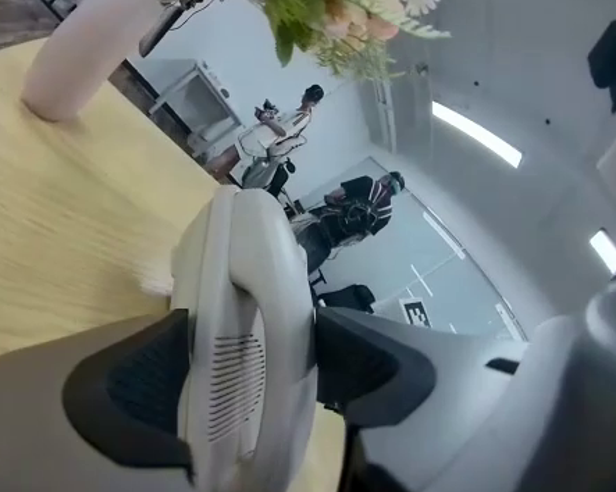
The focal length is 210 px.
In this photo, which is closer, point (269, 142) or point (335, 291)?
point (269, 142)

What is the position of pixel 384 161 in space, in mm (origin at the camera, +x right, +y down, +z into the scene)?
(1516, -1549, 3852)

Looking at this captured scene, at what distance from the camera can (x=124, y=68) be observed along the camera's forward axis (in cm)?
131.3

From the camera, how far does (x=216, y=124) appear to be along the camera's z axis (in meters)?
2.387

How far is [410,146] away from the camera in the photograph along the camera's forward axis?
3.780 m

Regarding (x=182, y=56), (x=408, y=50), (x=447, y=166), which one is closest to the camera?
(x=182, y=56)

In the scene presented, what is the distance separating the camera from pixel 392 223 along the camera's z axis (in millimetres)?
3383

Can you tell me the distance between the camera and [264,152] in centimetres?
191.5

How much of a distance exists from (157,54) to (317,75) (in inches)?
89.57

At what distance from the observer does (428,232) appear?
3.140m

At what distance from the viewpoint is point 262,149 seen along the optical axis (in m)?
1.883

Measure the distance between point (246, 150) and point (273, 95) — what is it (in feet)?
4.690

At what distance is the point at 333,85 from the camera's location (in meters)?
2.778

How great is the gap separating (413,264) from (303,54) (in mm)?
3363

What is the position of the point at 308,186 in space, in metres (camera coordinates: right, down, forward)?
(0.026, -1.186, 4.169)

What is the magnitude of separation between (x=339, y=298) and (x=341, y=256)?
2.352ft

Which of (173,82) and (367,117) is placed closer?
(173,82)
